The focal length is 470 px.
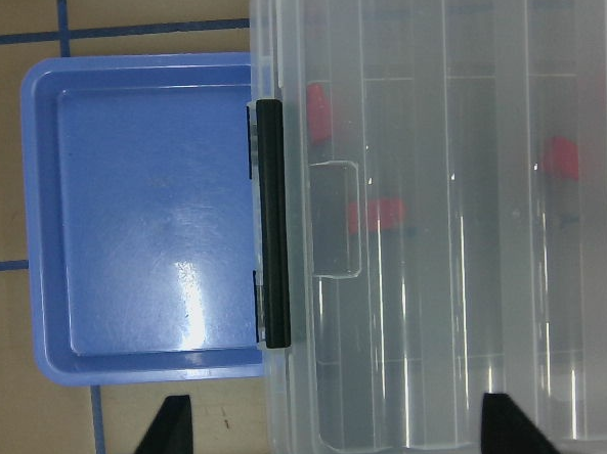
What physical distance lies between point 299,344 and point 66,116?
35.6 centimetres

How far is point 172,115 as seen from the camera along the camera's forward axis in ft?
1.656

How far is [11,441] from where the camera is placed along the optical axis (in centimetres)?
50.7

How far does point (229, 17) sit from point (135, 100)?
0.134m

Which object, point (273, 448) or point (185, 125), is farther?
point (185, 125)

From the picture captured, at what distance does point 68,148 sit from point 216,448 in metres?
0.359

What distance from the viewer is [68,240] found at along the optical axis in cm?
50.3

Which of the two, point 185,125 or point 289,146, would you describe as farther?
point 185,125

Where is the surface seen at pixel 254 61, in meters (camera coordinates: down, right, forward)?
(-0.122, -0.036, 0.349)

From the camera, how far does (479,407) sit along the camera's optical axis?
355 millimetres

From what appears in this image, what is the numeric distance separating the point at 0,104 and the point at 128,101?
136 mm

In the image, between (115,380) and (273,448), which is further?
(115,380)

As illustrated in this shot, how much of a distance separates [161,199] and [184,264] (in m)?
0.073

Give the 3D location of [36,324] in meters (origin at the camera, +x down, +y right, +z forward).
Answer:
(0.099, -0.271, 0.480)

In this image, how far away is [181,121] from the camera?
50.5cm

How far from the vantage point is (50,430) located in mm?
508

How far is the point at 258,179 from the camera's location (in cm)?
34.3

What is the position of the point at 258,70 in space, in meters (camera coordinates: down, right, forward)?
(-0.114, -0.033, 0.345)

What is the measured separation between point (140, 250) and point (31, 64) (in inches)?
9.03

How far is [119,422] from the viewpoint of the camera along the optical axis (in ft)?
1.672

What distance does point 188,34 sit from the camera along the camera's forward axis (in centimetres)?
50.7
